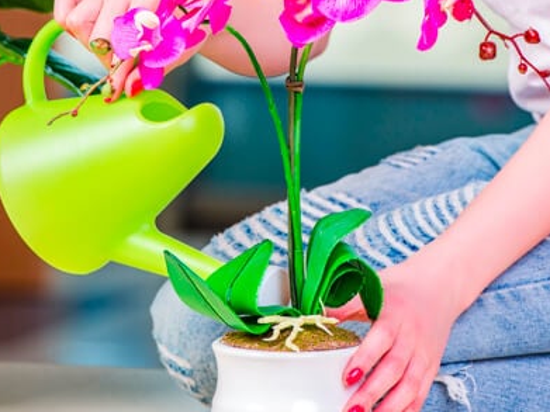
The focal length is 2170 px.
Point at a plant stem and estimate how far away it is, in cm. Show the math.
Location: (289, 169)
Edge pixels: (229, 26), (297, 304)
Size in the image = √((297 − 229)² + (304 − 26)²) = 286 px
Actual size ≈ 26.7 cm
Depth = focal length × actual size / size in the image = 2170 × 26.7 / 286 = 202.6 cm
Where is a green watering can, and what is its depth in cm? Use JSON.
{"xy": [100, 170], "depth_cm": 205.2}
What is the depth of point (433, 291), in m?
2.164
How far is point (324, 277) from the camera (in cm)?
202.4
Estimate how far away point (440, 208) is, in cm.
253.6
